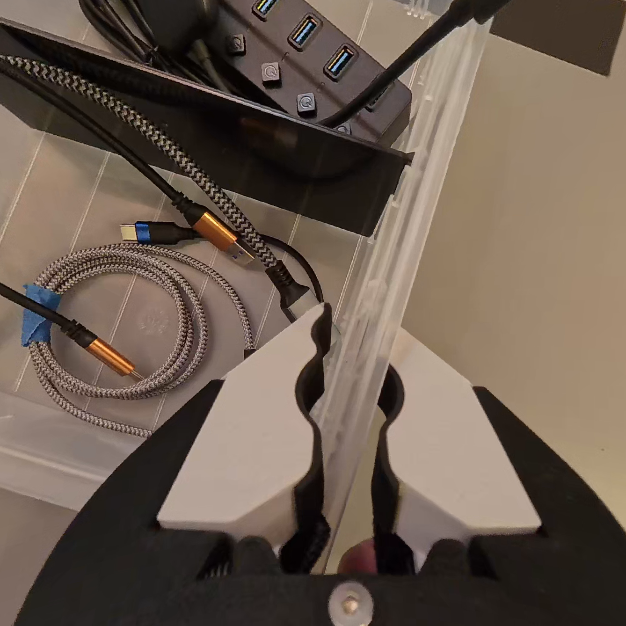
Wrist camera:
Prompt: What's the depth of point (226, 387) in this frame?
Response: About 0.094 metres

Prompt: closest to cam between point (522, 113) and point (254, 139)?
Response: Point (254, 139)

Prompt: Between point (46, 347) and point (254, 139), how far is it?
Response: About 0.142 metres

Prompt: What's the z-distance of point (583, 254) from the camera?
Response: About 0.194 metres

Prompt: Distance from camera to point (487, 221): does it exceed 0.3 metres?
Response: Nope

